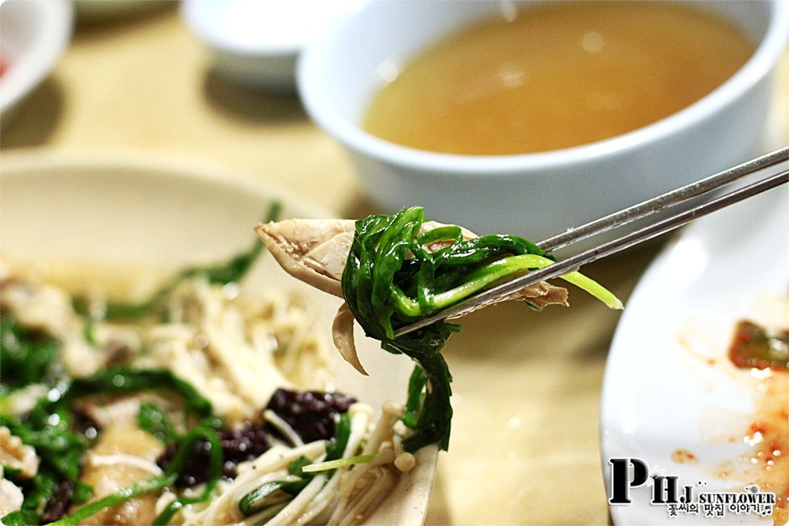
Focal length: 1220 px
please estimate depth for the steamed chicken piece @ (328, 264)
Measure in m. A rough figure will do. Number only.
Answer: 0.29
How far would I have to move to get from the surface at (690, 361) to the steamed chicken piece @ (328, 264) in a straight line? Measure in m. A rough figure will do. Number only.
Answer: 0.11
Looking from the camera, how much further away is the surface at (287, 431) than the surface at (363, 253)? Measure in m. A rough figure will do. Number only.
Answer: 0.07
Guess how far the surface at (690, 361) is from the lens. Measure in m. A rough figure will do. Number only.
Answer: 0.34
